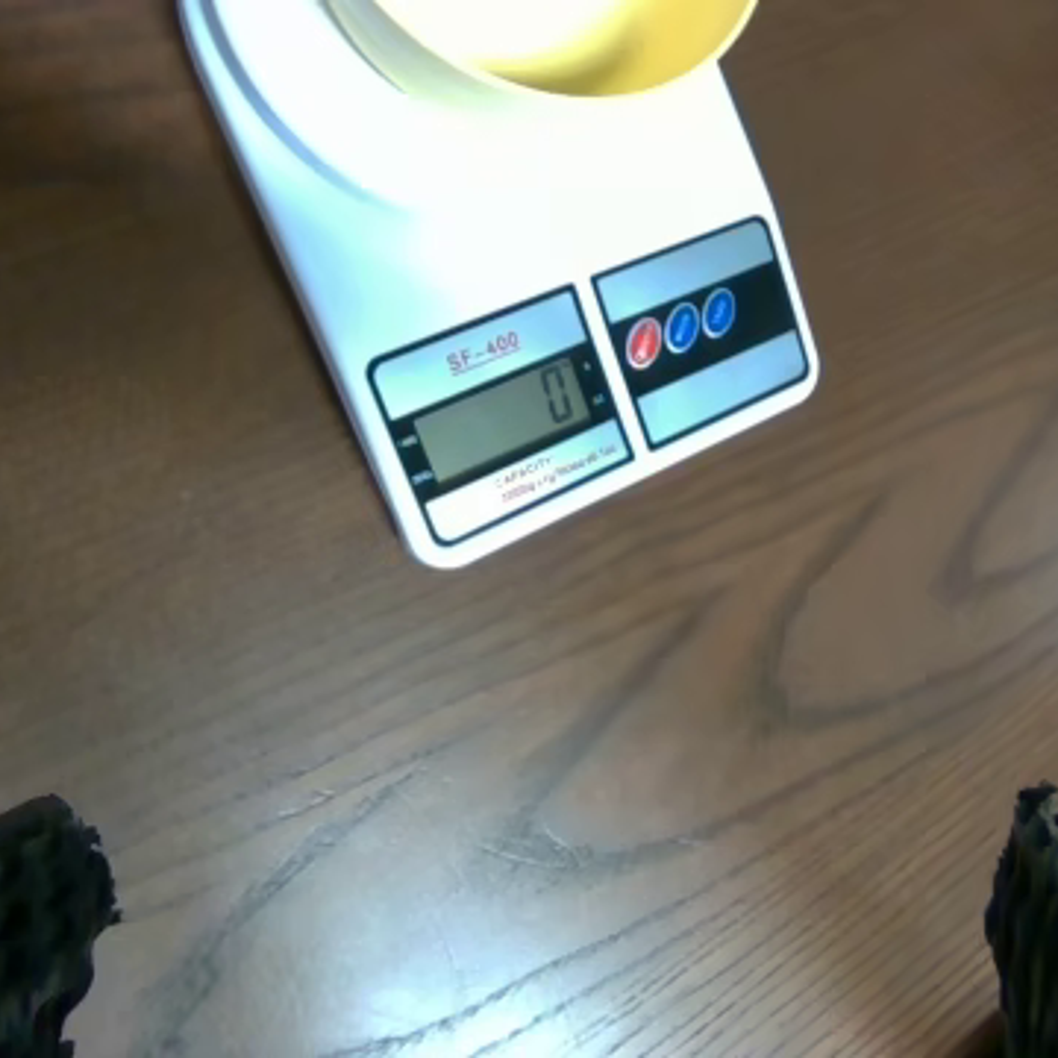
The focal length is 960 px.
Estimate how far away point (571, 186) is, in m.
0.28
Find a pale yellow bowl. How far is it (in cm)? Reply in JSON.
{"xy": [598, 48], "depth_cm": 26.1}
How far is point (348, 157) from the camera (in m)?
0.24
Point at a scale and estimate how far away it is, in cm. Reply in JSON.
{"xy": [533, 245], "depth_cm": 27.2}
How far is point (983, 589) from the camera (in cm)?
36.2
